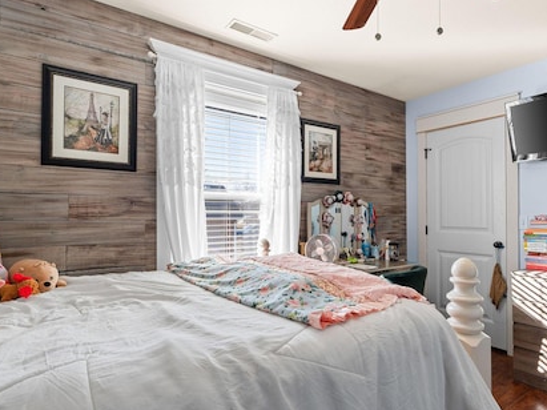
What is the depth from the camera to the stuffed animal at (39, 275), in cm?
159.2
